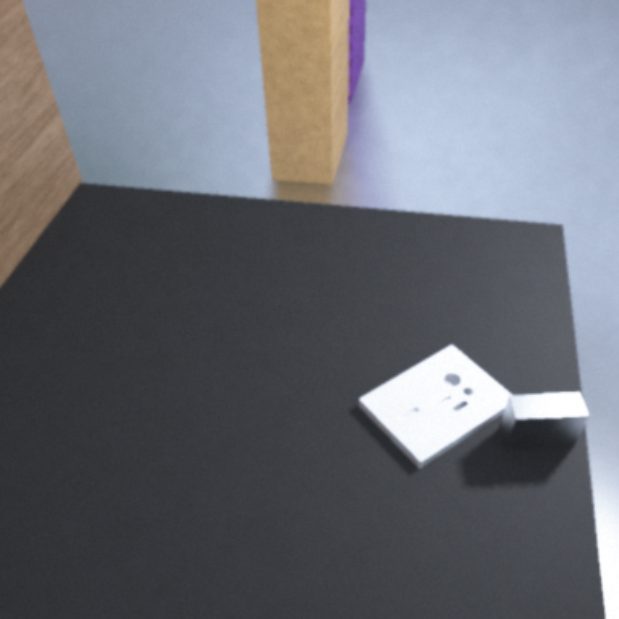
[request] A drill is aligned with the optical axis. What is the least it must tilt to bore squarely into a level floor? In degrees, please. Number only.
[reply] 47
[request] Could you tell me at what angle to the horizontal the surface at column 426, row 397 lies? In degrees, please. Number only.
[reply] 0
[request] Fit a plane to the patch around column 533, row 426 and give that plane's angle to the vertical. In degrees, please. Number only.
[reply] 1
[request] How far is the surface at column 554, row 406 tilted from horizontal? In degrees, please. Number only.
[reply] 0
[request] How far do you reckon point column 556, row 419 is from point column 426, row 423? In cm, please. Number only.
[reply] 19
